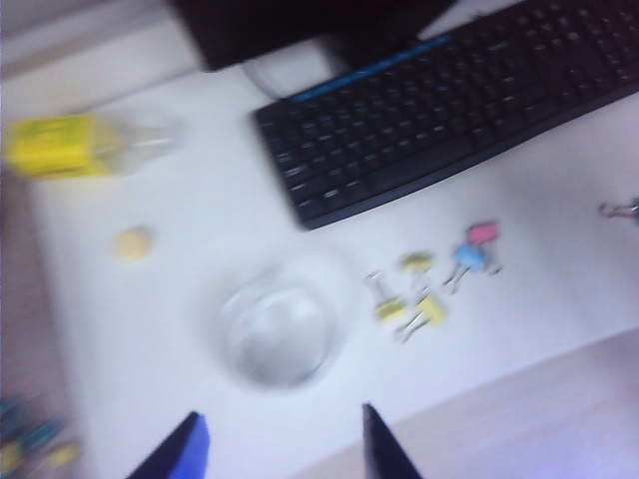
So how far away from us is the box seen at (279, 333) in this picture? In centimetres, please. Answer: 43.5 centimetres
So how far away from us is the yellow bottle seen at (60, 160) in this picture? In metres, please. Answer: 0.468 metres
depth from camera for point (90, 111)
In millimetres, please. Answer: 537 millimetres
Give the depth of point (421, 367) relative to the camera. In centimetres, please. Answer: 41.4 centimetres
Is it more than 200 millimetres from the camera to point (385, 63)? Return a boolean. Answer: true
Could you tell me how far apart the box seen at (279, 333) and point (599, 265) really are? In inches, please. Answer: 12.2 inches
